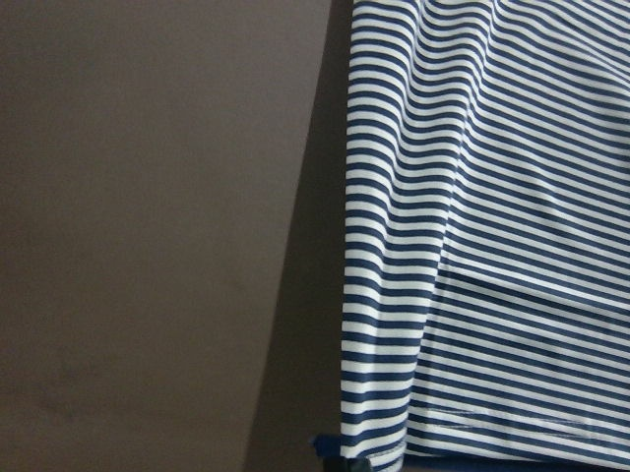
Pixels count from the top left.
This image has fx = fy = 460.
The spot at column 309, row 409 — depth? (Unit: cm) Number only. 18.6
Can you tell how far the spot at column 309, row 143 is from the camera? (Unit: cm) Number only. 19.7
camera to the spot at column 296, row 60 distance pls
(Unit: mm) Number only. 199
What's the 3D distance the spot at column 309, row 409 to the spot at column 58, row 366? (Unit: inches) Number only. 3.8
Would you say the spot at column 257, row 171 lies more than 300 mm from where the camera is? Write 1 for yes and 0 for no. 0
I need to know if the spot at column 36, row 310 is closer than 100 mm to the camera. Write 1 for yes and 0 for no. 0
